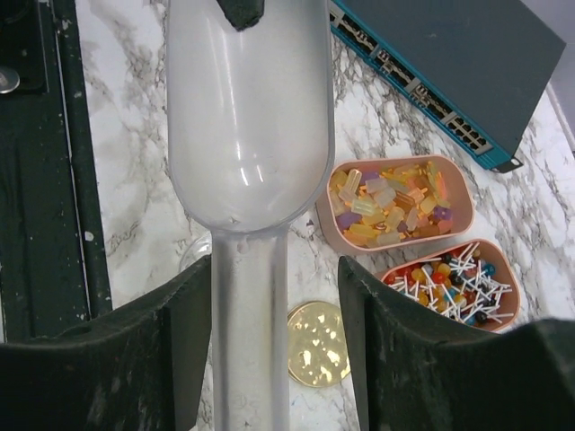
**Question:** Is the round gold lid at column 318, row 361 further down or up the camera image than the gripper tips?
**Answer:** down

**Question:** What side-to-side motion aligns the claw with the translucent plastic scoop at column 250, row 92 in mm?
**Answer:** left 8 millimetres

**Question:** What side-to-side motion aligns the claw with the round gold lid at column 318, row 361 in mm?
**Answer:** right 34 millimetres

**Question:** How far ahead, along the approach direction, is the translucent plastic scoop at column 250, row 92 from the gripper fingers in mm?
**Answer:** approx. 33 millimetres

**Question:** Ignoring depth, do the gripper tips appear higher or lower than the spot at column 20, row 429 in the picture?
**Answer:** higher

